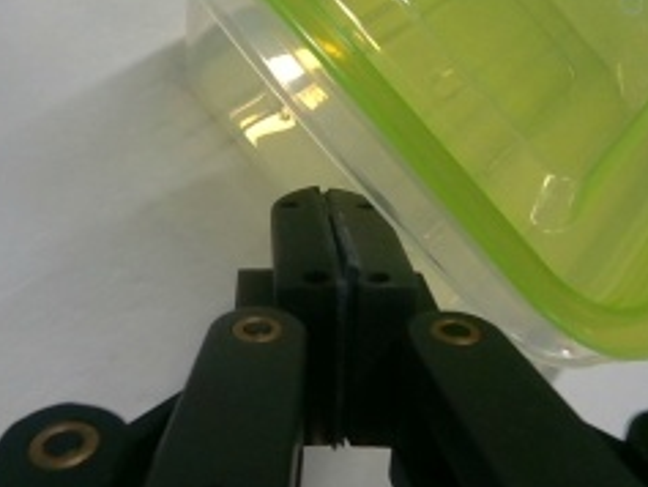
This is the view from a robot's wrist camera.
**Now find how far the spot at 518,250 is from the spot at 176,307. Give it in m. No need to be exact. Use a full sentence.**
The 3D distance between the spot at 176,307 and the spot at 518,250 comes to 0.06 m.

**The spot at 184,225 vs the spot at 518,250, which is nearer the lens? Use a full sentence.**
Between the spot at 184,225 and the spot at 518,250, the lens is nearest to the spot at 518,250.

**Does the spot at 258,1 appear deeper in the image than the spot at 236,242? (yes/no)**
No.

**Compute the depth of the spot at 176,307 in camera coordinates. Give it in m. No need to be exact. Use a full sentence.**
Seen from the camera, the spot at 176,307 lies at a depth of 0.11 m.

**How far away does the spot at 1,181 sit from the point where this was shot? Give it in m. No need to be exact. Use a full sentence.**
From the viewpoint of this photo, the spot at 1,181 is 0.10 m away.

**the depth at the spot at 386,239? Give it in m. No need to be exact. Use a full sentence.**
Along the camera's viewing axis, the spot at 386,239 is 0.09 m out.

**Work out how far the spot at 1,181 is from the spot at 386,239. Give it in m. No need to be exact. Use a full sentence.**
The direct distance between the spot at 1,181 and the spot at 386,239 works out to 0.07 m.

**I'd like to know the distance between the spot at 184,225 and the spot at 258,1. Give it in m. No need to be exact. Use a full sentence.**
The vector from the spot at 184,225 to the spot at 258,1 has a length of 0.05 m.

